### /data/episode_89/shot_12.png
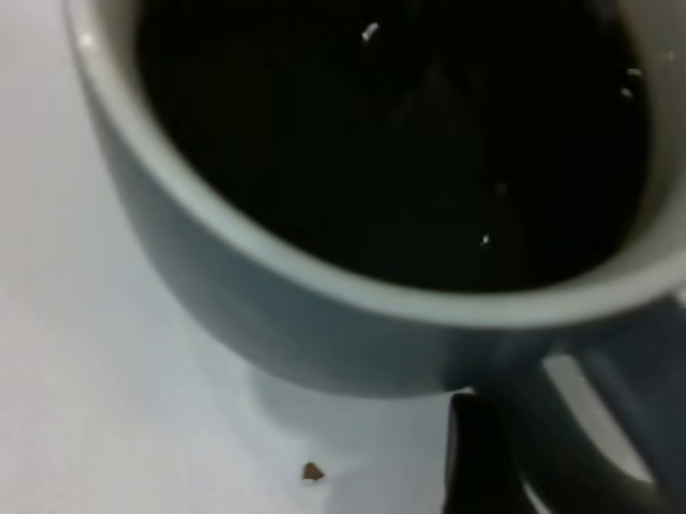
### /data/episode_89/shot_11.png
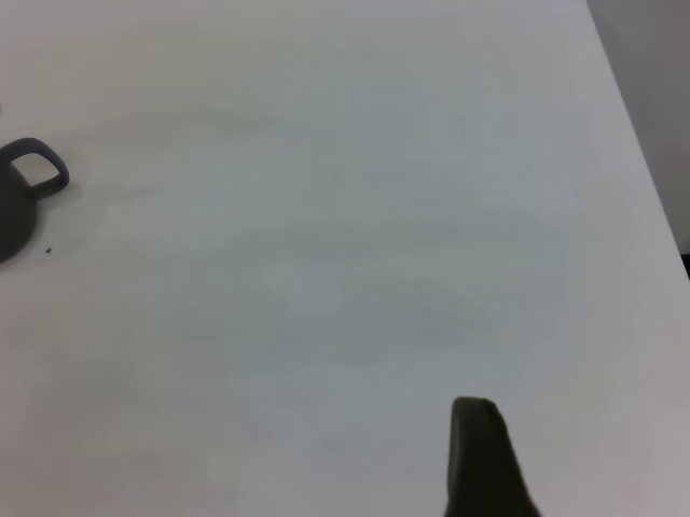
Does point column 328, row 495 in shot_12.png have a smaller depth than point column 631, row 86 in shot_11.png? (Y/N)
Y
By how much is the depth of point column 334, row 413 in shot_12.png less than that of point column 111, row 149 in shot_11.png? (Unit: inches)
17.6
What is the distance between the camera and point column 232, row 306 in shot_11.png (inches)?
20.7
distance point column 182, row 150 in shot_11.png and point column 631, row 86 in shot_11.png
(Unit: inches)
21.6
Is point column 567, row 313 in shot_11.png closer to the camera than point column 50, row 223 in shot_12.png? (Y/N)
N
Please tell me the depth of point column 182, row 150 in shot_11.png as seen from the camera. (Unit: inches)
23.7
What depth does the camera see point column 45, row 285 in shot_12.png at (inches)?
6.1
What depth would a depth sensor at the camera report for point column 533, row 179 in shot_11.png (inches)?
23.3
